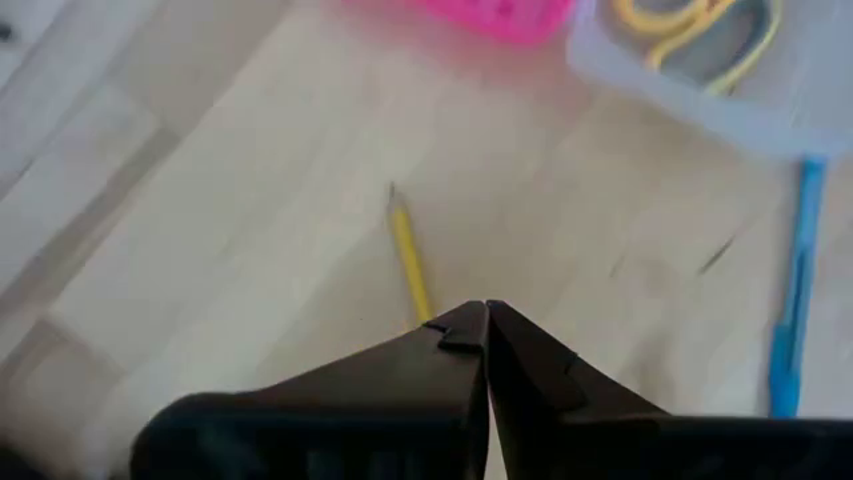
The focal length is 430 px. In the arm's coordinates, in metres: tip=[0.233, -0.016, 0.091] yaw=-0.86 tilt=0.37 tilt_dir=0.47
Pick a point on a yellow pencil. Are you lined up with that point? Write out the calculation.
Yellow pencil: pixel (404, 254)
Where the gripper would land: (433, 285)
Offset right in the image: about -0.013 m
Offset up in the image: about 0.015 m
Image right, in the arm's axes = (cos(yaw), sin(yaw)) = (cos(-0.86), sin(-0.86)) = (0.652, -0.758)
Image up, in the arm's axes = (-sin(yaw), cos(yaw)) = (0.758, 0.652)
Move = offset right * image right + offset up * image up = -0.013 * (0.652, -0.758) + 0.015 * (0.758, 0.652) = (0.003, 0.020) m
New position = tip + move = (0.233, -0.016) + (0.003, 0.020) = (0.236, 0.004) m
Distance to move = sqrt(0.003^2 + 0.020^2) = 0.02022 m
Lined up (within 0.02 m)? 0.02022 >= 0.02, so no
